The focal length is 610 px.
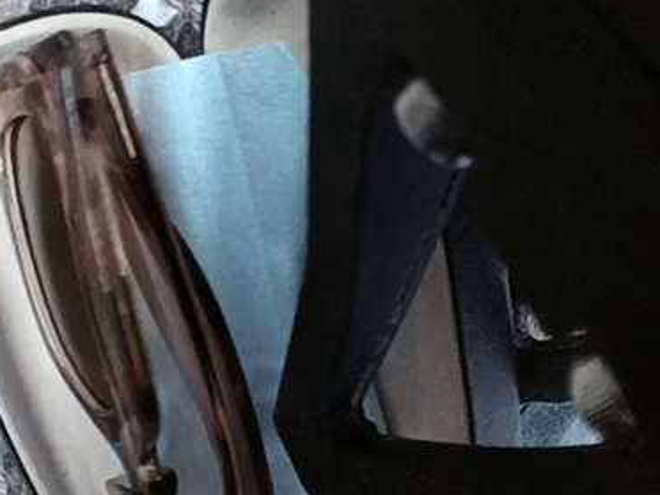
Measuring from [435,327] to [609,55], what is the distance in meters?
0.059

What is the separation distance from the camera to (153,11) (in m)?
0.122

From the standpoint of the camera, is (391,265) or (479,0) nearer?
(479,0)

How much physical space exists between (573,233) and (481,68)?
11 mm

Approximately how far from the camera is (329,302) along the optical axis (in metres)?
0.065

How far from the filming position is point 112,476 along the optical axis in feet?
0.435

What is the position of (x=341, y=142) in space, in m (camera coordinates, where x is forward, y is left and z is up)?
(0.052, -0.001, 0.009)

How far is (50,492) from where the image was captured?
12.9 centimetres

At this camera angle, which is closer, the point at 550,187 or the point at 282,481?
the point at 550,187

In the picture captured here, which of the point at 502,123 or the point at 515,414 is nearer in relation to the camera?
the point at 502,123

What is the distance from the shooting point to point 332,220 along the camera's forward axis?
0.058 metres

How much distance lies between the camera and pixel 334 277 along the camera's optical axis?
63mm

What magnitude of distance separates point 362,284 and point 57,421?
0.322ft

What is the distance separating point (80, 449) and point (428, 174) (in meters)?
0.114

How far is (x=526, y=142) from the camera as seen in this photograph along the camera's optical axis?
0.112 ft

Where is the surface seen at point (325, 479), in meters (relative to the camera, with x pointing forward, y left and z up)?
(0.078, 0.000, -0.031)

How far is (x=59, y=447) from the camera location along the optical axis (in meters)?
0.128

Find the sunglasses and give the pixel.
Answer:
(109, 311)
